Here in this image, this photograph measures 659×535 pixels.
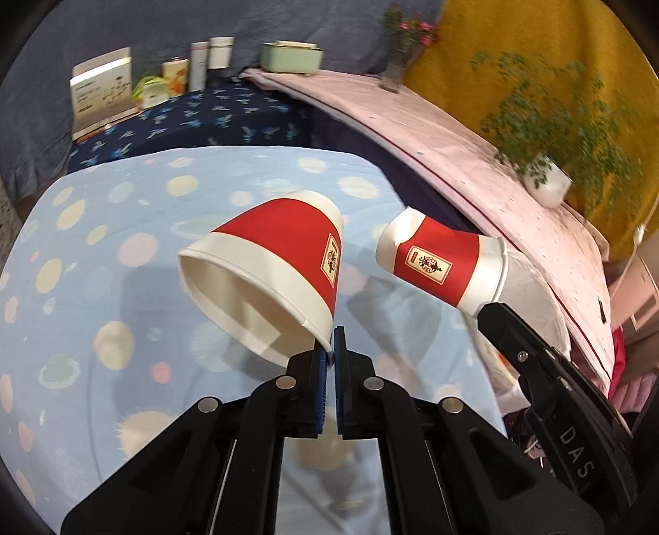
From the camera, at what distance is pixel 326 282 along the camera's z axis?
0.364 feet

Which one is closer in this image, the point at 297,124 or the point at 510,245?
the point at 510,245

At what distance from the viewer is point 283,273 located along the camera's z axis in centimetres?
9.3

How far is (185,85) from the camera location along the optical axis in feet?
1.876

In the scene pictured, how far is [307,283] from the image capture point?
0.099 metres

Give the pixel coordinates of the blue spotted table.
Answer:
[103,288]

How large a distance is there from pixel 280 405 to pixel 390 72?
3.893 feet

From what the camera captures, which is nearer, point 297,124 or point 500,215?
point 500,215

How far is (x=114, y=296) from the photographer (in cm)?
17.7

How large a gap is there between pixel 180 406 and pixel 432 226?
0.231 meters

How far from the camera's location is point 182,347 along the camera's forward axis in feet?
0.573

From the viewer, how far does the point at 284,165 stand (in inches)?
14.02

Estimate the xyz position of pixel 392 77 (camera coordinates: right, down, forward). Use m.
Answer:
(0.265, -0.812, 0.831)

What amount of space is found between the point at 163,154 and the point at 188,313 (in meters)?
0.296

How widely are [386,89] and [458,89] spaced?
323 millimetres

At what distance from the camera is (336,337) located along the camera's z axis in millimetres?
111

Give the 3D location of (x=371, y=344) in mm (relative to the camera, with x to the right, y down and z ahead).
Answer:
(37, 69, 219)

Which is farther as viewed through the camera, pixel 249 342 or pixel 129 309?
pixel 129 309
